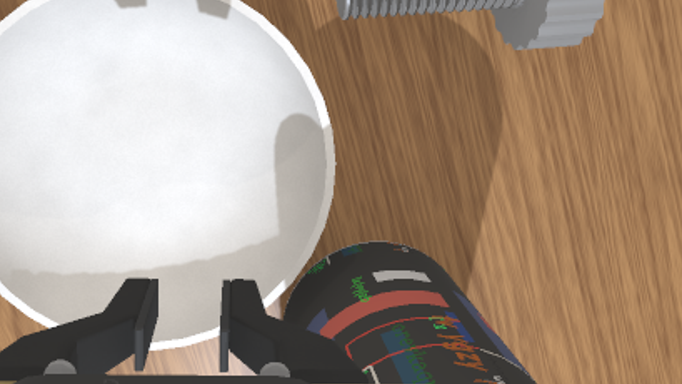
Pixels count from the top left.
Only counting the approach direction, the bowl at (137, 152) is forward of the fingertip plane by nine centimetres.
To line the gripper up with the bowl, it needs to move three centimetres left.
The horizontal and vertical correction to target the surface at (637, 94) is seventeen centimetres right and four centimetres up.
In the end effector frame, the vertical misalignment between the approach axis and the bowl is two centimetres up.
